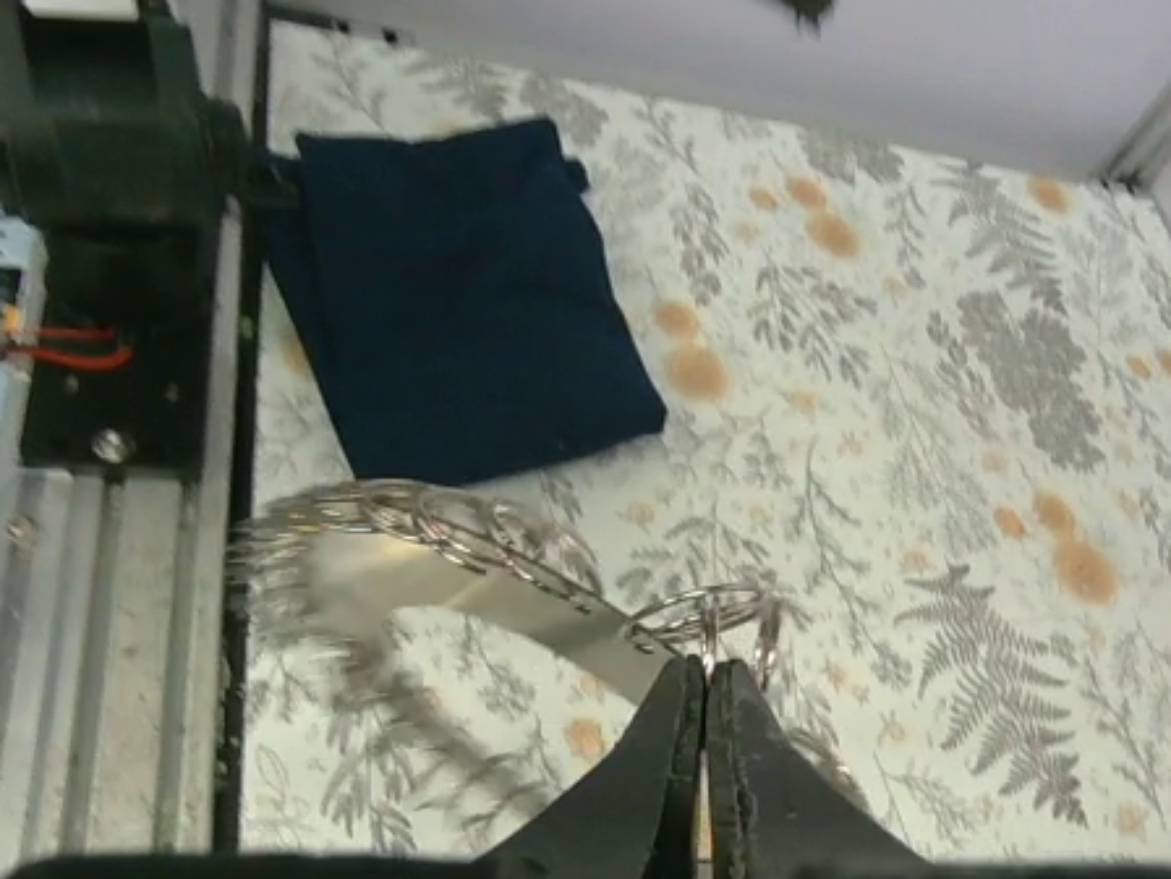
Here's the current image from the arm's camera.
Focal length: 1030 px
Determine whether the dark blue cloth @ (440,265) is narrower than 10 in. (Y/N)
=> Y
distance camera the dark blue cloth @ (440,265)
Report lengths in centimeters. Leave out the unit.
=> 52.3
